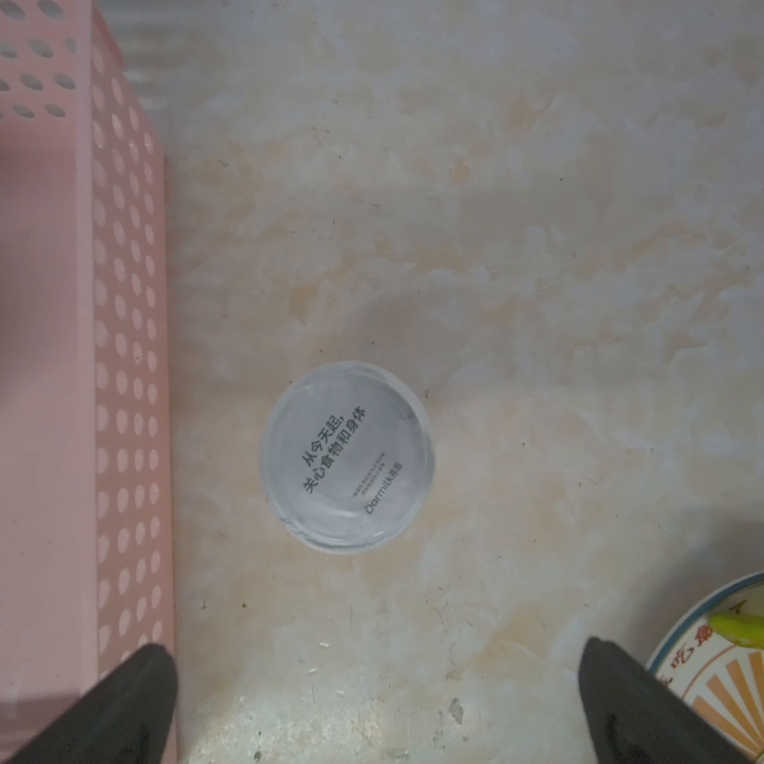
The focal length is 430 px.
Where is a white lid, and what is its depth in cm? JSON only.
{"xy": [347, 457], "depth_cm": 17.3}
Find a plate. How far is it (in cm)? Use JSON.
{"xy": [759, 693], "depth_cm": 22.0}
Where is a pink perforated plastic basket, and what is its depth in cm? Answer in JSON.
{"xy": [4, 555], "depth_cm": 21.0}
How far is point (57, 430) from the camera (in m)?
0.216
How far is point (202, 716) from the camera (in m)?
0.211
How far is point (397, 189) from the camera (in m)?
0.240
